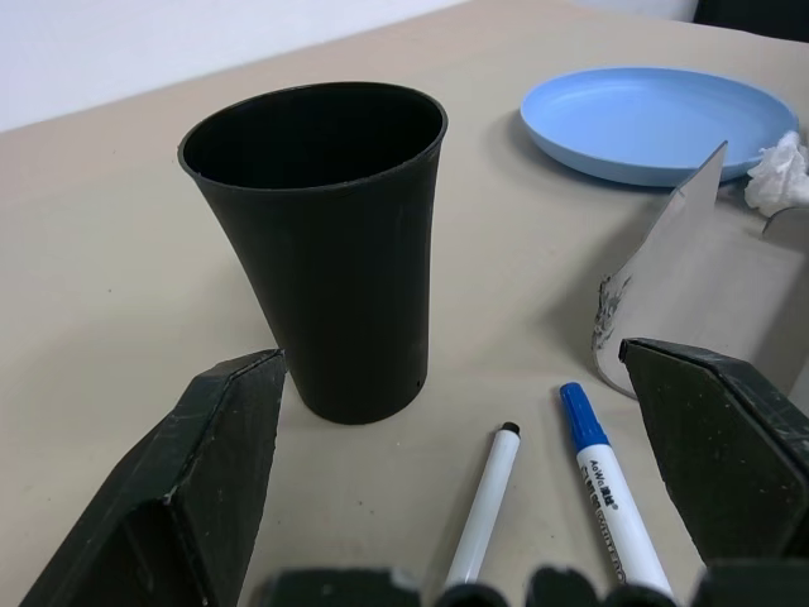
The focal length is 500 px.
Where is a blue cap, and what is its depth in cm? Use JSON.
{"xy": [583, 416], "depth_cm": 19.0}
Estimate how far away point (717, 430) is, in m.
0.07
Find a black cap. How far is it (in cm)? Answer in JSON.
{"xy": [511, 428], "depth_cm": 18.7}
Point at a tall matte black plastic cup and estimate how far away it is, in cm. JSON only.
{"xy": [324, 242], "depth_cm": 14.2}
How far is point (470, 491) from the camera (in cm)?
18.0
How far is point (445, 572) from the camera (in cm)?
16.0
